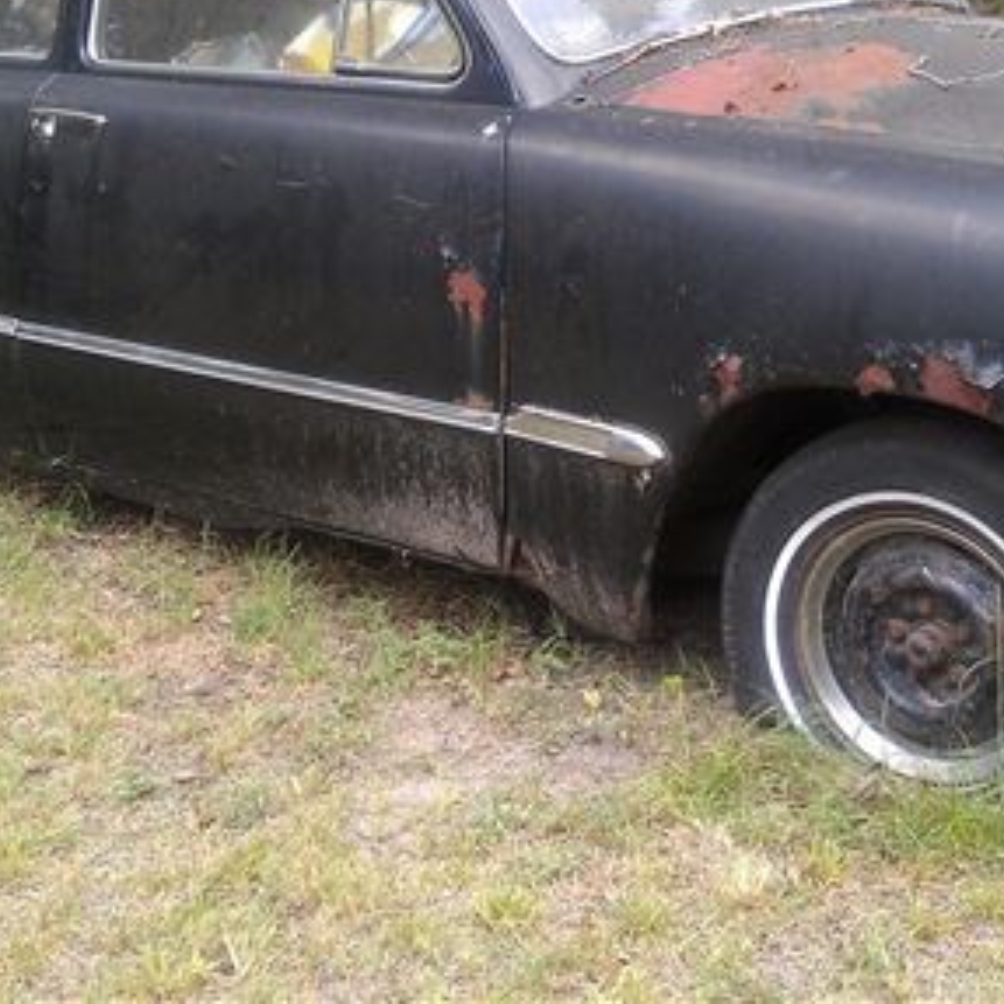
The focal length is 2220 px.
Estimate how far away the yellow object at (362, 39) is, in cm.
437.1
